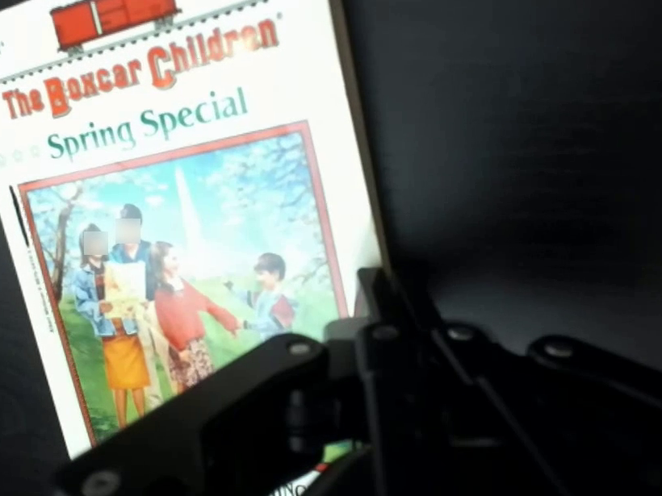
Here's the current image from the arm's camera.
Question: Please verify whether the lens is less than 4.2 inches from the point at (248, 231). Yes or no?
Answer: No

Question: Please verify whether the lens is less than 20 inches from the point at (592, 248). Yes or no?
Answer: Yes

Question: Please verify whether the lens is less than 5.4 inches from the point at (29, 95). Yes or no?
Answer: No

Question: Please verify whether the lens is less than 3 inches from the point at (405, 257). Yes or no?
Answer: No

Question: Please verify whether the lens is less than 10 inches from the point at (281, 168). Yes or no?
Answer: Yes

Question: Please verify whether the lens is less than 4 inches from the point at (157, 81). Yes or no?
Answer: No

